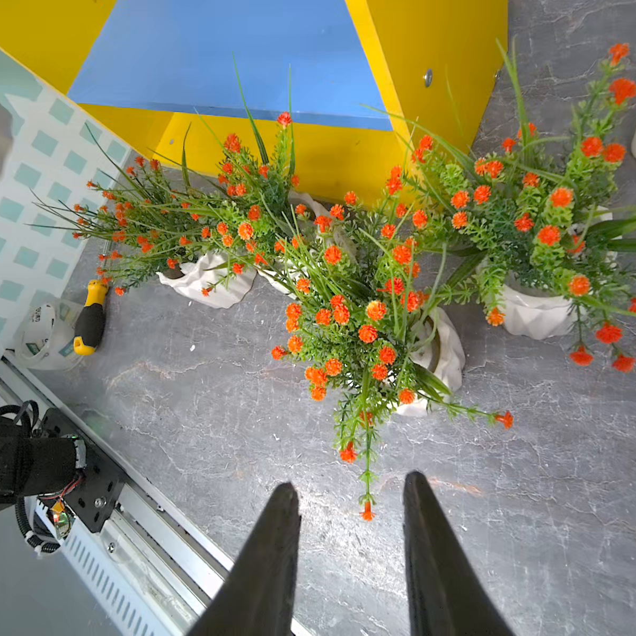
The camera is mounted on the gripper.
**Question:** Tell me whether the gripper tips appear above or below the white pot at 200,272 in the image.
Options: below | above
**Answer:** below

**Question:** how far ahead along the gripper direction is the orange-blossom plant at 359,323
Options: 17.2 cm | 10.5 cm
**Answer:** 10.5 cm

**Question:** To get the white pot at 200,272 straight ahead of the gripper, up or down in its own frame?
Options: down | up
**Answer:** down

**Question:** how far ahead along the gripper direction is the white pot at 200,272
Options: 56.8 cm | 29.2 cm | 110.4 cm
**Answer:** 29.2 cm

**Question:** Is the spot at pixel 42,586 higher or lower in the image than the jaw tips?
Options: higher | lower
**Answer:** lower

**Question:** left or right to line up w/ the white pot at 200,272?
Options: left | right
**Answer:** left

